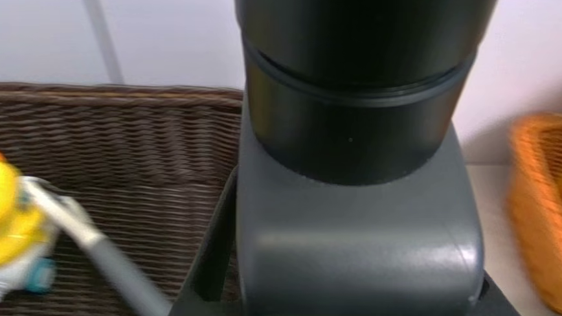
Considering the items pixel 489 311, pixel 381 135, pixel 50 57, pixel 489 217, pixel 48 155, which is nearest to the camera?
pixel 381 135

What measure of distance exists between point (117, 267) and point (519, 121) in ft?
1.179

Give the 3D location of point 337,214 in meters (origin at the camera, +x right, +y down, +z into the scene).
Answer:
(0.008, 0.008, 0.062)

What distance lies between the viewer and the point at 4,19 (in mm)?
264

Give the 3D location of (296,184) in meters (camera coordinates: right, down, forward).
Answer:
(0.002, 0.004, 0.065)

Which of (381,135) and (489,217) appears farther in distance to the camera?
(489,217)

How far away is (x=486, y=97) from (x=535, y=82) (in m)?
0.039

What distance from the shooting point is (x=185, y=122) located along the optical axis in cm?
33.1

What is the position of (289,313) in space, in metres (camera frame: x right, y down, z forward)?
(0.001, 0.024, 0.063)

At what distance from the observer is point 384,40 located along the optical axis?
46 millimetres

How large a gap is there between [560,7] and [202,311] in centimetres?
31.6

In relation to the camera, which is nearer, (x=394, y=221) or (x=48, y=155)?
(x=394, y=221)

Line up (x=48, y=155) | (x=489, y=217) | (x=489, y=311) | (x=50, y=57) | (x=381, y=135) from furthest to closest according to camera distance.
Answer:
(x=489, y=217) > (x=48, y=155) > (x=50, y=57) > (x=489, y=311) > (x=381, y=135)

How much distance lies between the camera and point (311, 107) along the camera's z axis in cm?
5.5

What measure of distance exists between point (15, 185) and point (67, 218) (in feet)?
0.171

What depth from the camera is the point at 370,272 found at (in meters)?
0.060

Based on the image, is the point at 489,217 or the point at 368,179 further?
the point at 489,217

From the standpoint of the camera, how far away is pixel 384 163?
62 millimetres

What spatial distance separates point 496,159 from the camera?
0.443 m

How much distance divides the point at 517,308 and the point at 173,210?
319 millimetres

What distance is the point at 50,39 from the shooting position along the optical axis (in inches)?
10.98

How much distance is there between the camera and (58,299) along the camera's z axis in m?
0.319
